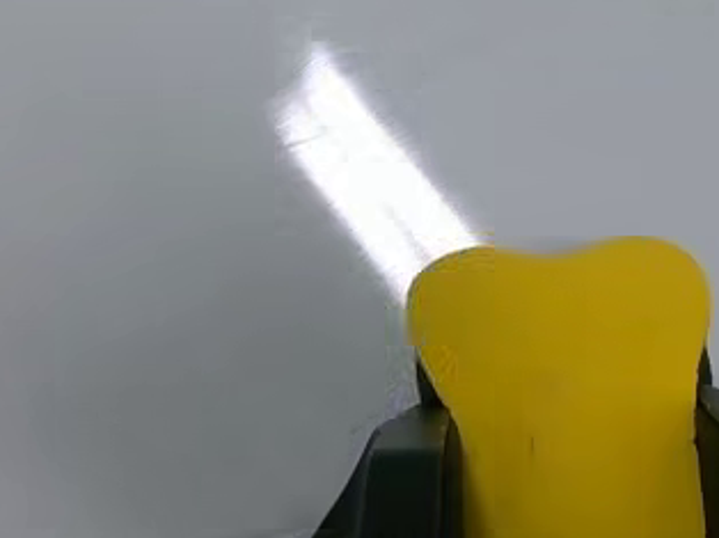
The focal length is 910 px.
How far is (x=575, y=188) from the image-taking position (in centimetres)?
13.3

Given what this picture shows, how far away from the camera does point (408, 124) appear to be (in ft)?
0.466

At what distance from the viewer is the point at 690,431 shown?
89 mm

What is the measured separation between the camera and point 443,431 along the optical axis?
0.086 metres

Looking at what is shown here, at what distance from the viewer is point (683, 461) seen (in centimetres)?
8.7

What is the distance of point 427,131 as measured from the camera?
14.1 cm

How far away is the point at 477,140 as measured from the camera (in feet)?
0.455

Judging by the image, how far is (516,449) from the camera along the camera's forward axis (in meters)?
0.090
